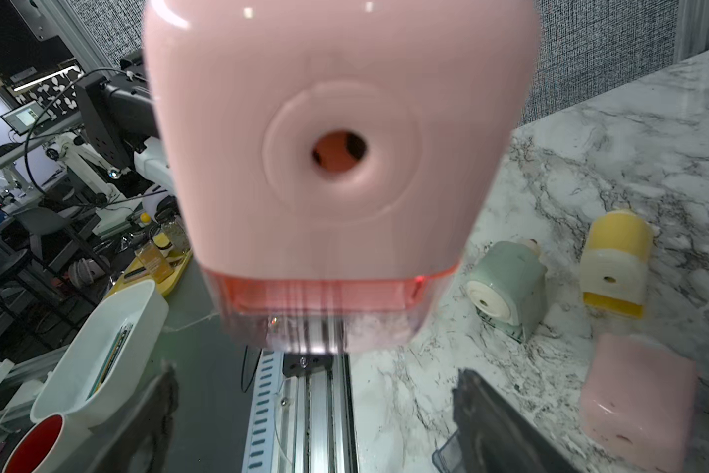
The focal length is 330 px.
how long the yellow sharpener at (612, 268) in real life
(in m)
0.097 m
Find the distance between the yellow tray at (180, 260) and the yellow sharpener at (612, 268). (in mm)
801 mm
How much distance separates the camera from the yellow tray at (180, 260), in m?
0.822 m
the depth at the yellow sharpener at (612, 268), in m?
0.303 m
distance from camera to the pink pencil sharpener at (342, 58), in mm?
37 mm
